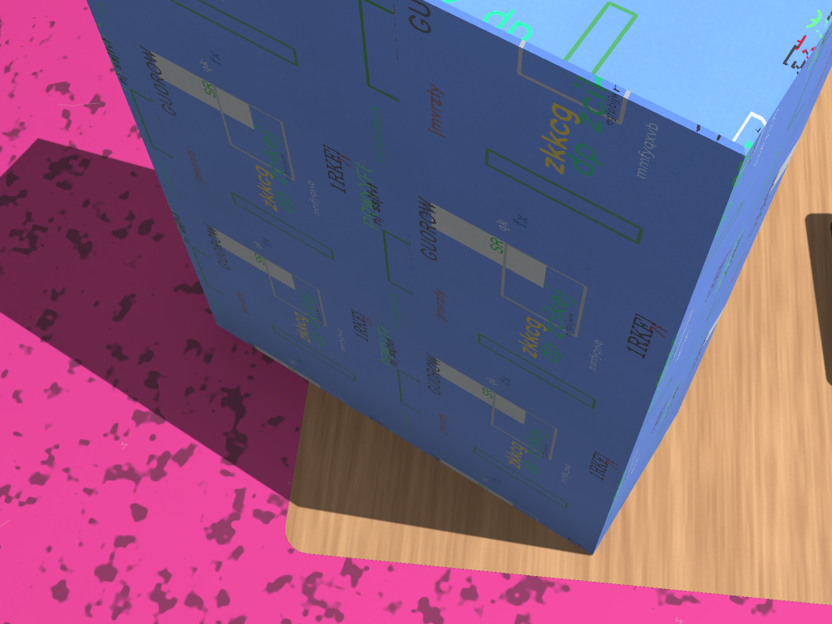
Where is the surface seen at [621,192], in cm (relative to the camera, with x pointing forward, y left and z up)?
(19.1, -3.4, 2.0)

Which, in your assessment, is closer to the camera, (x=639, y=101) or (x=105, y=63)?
(x=639, y=101)

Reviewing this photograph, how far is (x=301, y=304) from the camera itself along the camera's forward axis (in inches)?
12.81

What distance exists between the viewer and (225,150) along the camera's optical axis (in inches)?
10.72

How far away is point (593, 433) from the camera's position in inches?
10.91

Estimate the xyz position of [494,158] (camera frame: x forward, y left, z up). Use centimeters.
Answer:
(20.6, -1.4, 2.7)

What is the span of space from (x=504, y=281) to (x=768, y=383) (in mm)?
168

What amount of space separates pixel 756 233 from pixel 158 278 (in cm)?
21.5

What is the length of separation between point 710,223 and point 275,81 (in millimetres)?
94

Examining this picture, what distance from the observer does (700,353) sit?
0.314 metres

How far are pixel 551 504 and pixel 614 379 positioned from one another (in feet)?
0.321

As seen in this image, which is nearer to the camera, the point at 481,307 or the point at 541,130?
the point at 541,130

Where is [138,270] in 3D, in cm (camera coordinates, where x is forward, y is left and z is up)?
(40.3, 9.7, 1.5)

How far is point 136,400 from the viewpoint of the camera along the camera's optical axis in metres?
0.380

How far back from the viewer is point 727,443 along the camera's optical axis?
367 mm

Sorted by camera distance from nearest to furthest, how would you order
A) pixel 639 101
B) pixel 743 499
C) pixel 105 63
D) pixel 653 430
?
pixel 639 101, pixel 653 430, pixel 743 499, pixel 105 63

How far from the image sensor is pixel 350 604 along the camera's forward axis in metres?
0.347

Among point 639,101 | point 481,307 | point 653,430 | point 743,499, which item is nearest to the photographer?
point 639,101

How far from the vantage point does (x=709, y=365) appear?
0.380 metres

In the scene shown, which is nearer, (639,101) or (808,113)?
(639,101)

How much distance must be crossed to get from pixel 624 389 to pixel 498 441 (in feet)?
0.253

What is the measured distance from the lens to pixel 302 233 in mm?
285

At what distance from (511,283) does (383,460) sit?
141mm
